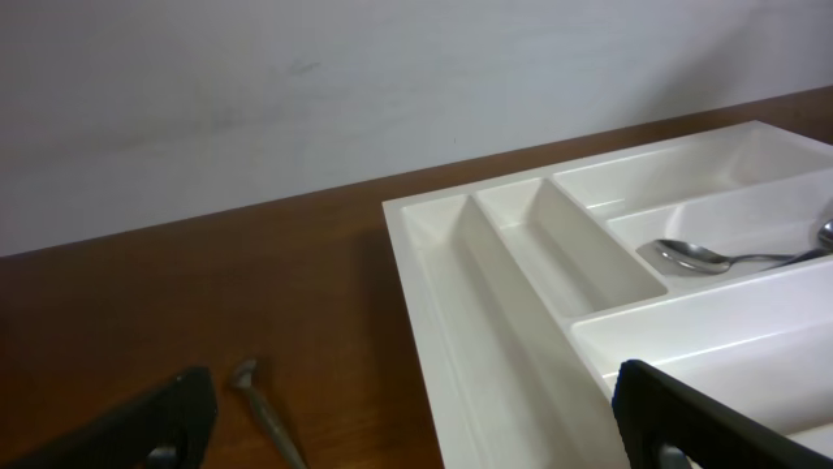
Exercise: find the lateral displacement from the fingertips to the utensil at (241, 377). Use centimetres. Digits only. Use signs: + is right.
-13.5
Is the gripper currently to the right of the spoon at (683, 253), so that it must move left? (Y/N)
N
What is the distance between the camera and the spoon at (683, 253) in centimetres? Digits only.
36.3
